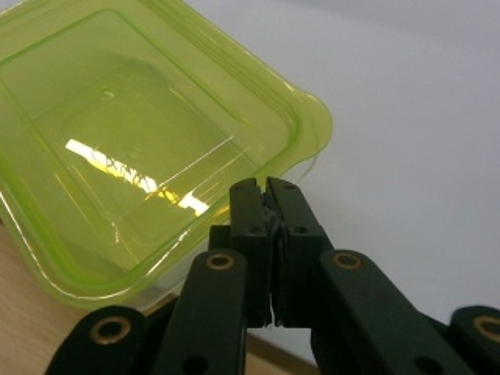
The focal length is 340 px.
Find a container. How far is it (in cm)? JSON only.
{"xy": [114, 111], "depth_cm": 19.7}
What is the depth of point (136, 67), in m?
0.210
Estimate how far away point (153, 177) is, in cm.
17.9
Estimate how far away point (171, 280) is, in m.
0.159
